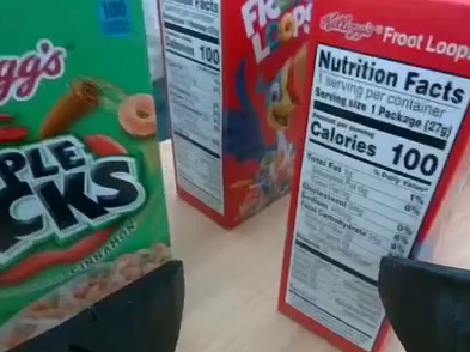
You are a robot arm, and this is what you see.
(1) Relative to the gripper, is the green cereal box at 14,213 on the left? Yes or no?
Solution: Yes.
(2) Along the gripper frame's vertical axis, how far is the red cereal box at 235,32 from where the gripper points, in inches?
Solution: Up 2.7 inches.
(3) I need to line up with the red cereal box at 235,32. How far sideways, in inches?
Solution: Left 0.6 inches.
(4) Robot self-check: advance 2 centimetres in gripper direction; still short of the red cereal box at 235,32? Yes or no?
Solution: Yes.
